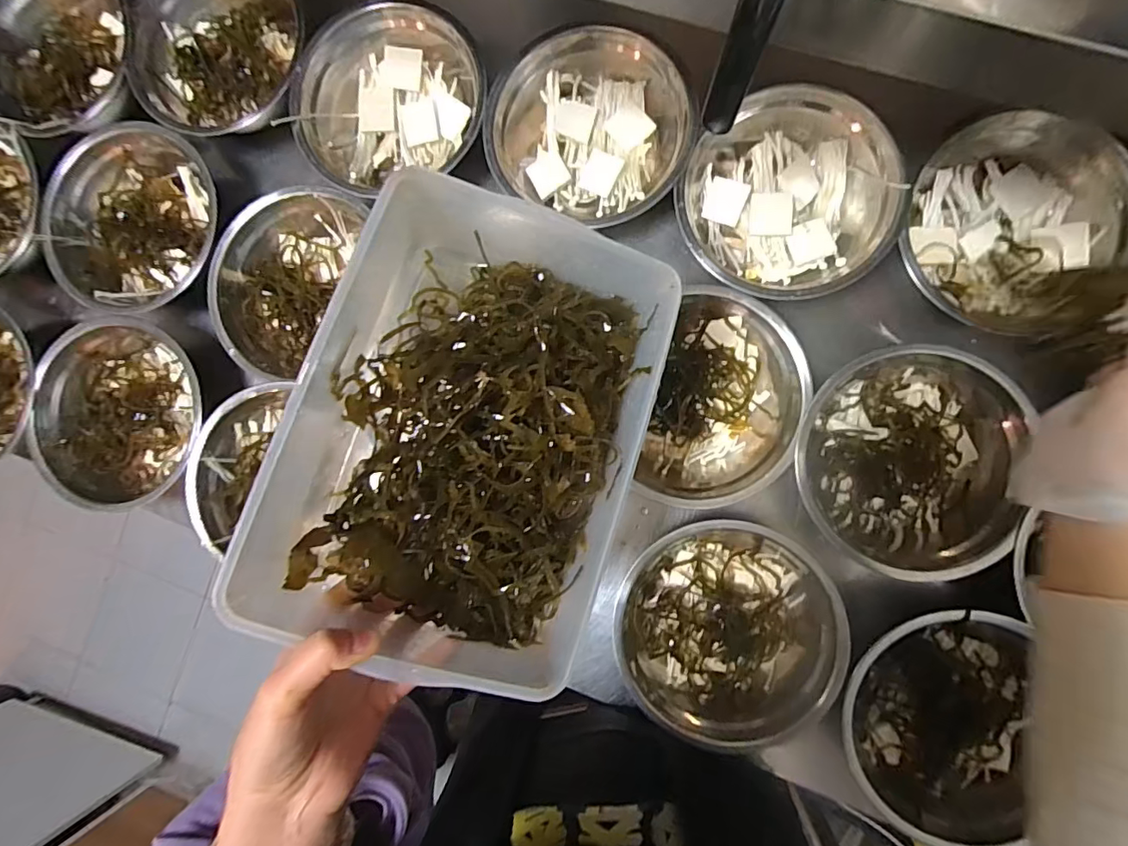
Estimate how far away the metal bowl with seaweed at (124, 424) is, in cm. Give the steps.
Edge pixels: (115, 316), (115, 509)
Actual size ≈ 20.1 cm
Size in the image = 509 - 316 = 193 px
Focal length ≈ 530 px
Distance from the camera = focal length * actual size / size in the image = 530 * 20.1 / 193 = 55.2 cm
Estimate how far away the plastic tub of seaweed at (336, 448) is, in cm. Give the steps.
Edge pixels: (536, 205), (380, 679)
Actual size ≈ 31.8 cm
Size in the image = sqrt((536 - 380)^2 + (679 - 205)^2) = 499 px
Distance from the camera = focal length * actual size / size in the image = 530 * 31.8 / 499 = 33.8 cm
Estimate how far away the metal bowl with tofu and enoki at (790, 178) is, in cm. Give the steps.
Edge pixels: (674, 189), (908, 188)
Actual size ≈ 21.0 cm
Size in the image = sqrt((908 - 674)^2 + (189 - 188)^2) = 234 px
Distance from the camera = focal length * actual size / size in the image = 530 * 21.0 / 234 = 47.6 cm
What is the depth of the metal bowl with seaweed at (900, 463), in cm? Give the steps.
Edge pixels: (798, 432), (1030, 432)
Actual size ≈ 20.6 cm
Size in the image = 1030 - 798 = 232 px
Distance from the camera = focal length * actual size / size in the image = 530 * 20.6 / 232 = 47.1 cm
